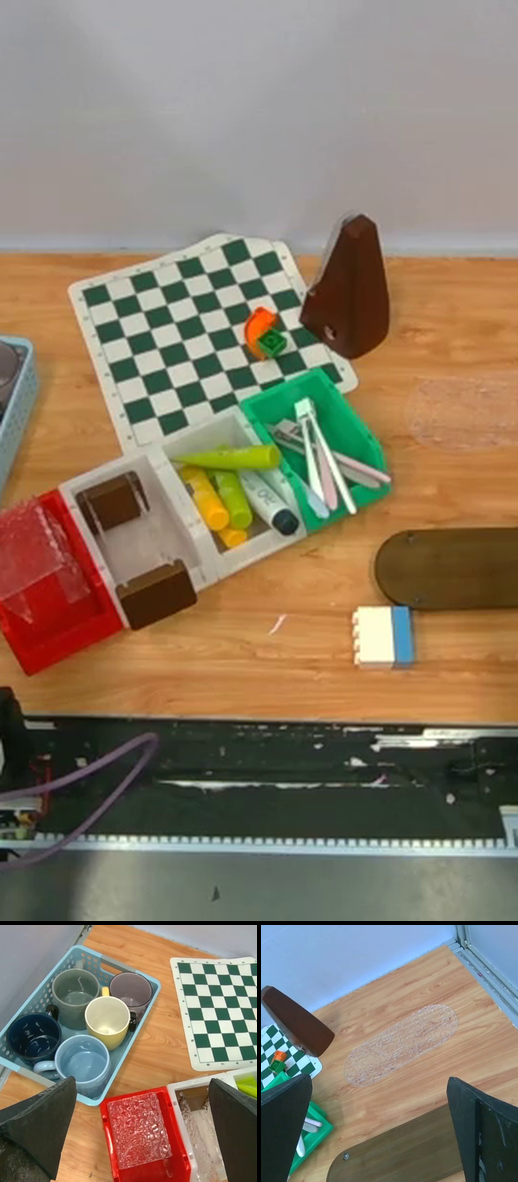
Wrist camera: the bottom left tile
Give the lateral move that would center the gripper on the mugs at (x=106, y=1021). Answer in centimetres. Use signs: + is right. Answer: -7.6
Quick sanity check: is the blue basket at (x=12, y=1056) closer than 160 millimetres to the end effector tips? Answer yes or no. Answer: No.
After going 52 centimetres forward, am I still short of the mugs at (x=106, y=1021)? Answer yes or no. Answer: No.
